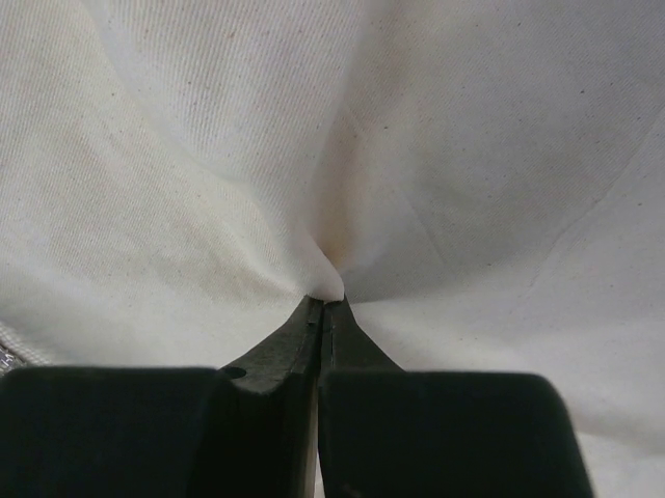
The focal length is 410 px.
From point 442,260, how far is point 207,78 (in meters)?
0.087

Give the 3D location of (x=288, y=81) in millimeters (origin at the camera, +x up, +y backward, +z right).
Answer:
(42, -102, -13)

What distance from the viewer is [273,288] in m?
0.142

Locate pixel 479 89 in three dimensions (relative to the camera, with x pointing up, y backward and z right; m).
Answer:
(0.041, -0.106, 0.036)

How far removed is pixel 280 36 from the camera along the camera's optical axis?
9.7 cm

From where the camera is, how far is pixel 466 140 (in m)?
0.112

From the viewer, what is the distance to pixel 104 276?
146mm

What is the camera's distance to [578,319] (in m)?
0.143

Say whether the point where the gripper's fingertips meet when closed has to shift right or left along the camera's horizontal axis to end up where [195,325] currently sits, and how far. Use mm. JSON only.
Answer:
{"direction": "left", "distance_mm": 50}

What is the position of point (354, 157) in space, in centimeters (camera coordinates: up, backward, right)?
(2.6, -11.7, 0.4)

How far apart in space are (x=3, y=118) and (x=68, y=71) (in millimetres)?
27

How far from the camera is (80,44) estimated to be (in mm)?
107

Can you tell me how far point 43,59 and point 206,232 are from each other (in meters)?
0.064

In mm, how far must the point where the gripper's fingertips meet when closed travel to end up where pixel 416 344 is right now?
39

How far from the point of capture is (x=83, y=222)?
0.443 ft

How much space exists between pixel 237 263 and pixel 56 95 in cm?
7.1

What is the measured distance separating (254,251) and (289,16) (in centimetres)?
7.0

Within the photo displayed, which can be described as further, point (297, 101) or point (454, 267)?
point (454, 267)

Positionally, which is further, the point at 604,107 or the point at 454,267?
the point at 454,267

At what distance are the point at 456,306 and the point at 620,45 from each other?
8.8cm

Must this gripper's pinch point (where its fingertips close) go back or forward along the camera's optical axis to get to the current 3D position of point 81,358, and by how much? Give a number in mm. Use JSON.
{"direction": "forward", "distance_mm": 23}

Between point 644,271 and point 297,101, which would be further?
point 644,271

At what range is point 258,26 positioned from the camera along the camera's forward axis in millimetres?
96

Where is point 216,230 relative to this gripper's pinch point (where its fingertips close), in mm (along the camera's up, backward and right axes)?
(24, 15, -36)

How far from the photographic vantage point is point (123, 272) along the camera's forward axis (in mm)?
145
